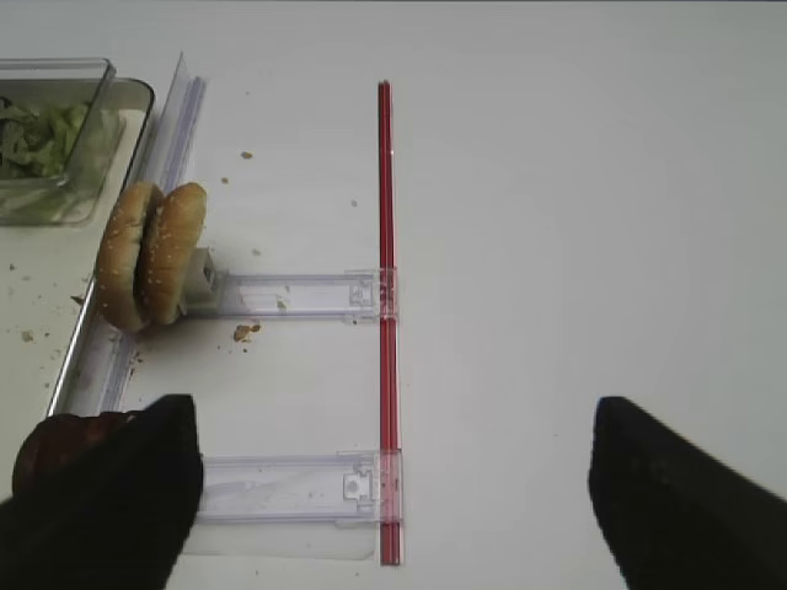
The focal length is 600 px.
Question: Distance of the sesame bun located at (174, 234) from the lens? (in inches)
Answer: 13

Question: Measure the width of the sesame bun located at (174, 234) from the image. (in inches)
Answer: 1

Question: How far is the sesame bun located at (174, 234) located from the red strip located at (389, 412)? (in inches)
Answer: 6

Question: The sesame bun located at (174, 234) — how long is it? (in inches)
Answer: 3

